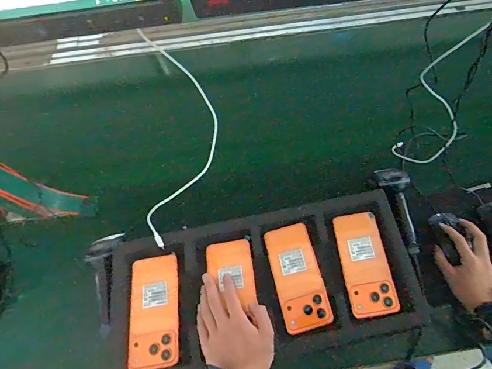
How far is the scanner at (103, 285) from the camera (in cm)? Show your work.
Opposite edges: (120, 233), (102, 336)
Real size ≈ 18.1 cm
Apparent size = sqrt((120 - 102)^2 + (336 - 233)^2) = 105 px
Focal length ≈ 330 px
Distance from the camera = focal length * real size / apparent size = 330 * 18.1 / 105 = 56.9 cm
